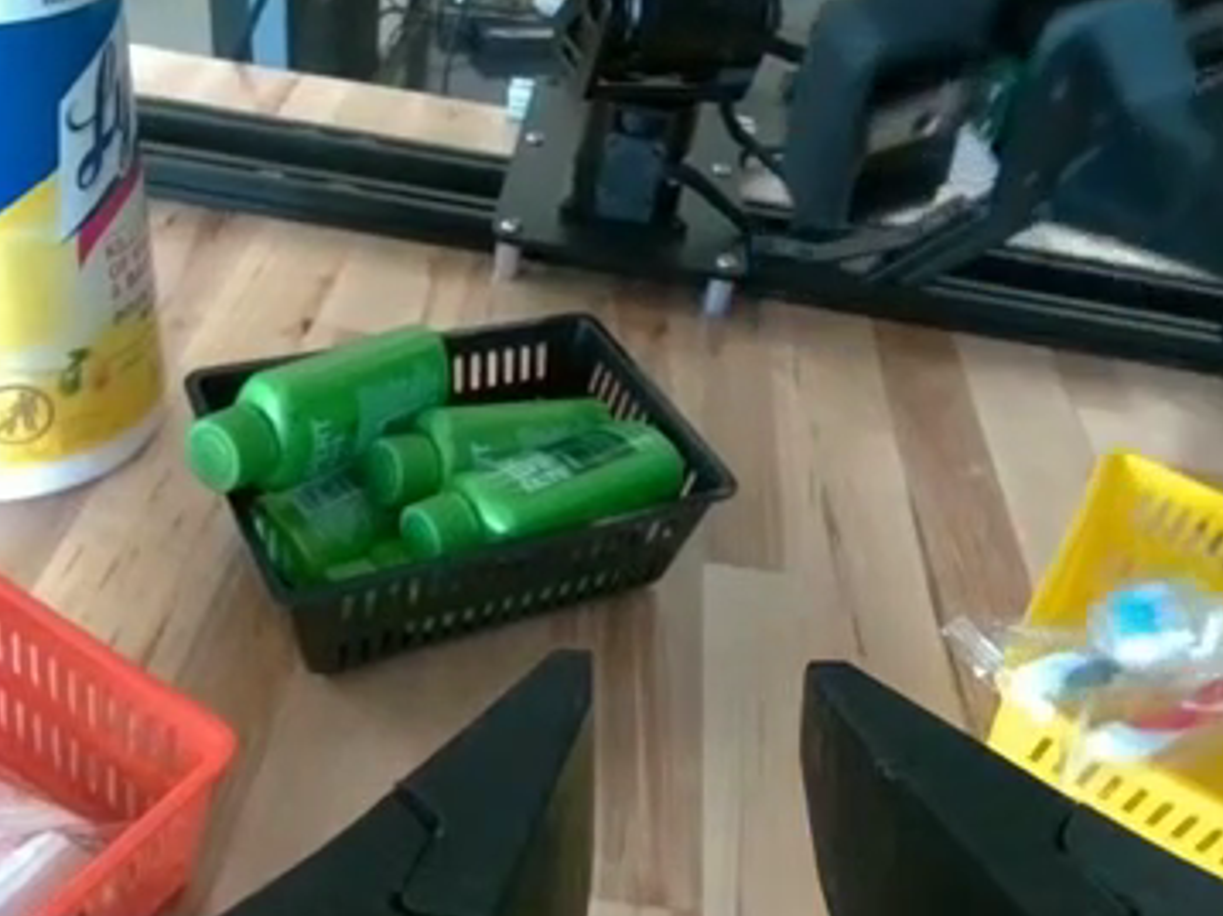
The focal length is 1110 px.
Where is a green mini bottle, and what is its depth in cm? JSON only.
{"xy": [315, 405], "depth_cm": 33.5}
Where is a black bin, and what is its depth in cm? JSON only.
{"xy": [551, 357], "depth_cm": 43.0}
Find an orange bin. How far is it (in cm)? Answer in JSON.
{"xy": [52, 705], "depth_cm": 29.2}
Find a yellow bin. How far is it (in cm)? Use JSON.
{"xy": [1183, 528], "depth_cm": 40.6}
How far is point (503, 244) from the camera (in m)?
0.536
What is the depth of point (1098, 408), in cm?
54.2
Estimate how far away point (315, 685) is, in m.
0.348
